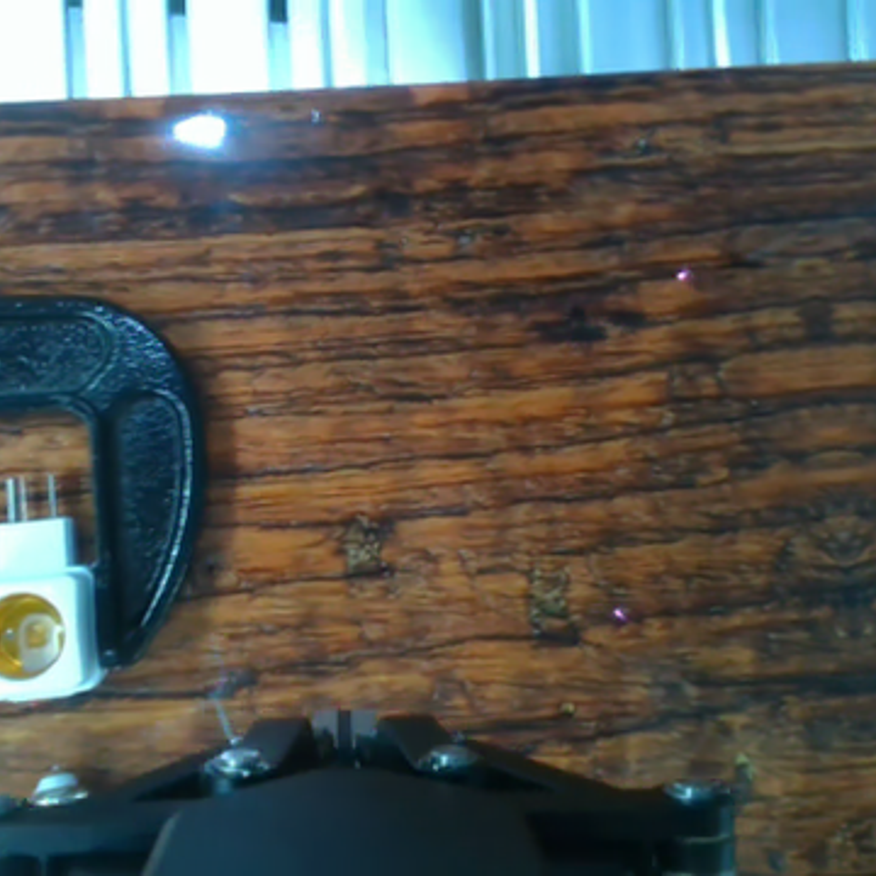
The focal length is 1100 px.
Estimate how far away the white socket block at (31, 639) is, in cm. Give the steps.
Real span ≈ 4.2 cm
Edge pixels: (27, 578), (35, 699)
Apparent span = sqrt((35 - 27)^2 + (699 - 578)^2) = 121 px
Distance = focal length * real span / apparent span = 1100 * 4.2 / 121 = 38.2 cm
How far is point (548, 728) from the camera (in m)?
0.436
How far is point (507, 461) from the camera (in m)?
0.441
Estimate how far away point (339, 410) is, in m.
0.436
